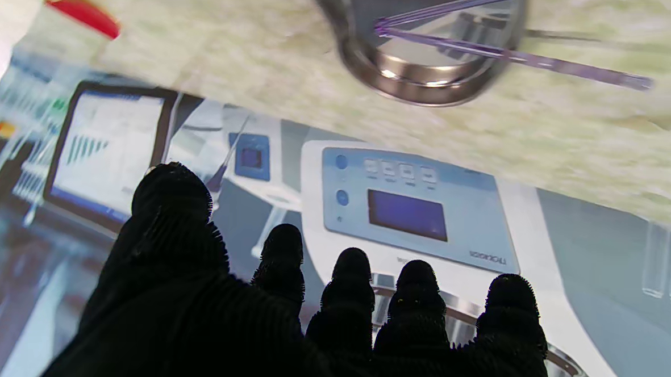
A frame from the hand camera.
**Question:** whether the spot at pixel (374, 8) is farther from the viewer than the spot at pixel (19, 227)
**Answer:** no

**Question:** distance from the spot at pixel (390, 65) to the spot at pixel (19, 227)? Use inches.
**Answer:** 41.1 in

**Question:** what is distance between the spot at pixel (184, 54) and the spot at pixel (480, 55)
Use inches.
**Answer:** 16.1 in

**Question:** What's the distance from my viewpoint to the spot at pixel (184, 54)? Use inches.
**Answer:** 17.6 in

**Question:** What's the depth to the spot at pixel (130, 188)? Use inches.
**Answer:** 29.5 in

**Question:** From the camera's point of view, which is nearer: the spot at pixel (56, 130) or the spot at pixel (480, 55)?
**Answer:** the spot at pixel (480, 55)

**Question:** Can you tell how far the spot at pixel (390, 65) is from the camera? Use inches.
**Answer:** 11.1 in

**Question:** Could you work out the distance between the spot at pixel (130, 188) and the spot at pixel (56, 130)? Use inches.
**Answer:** 13.8 in

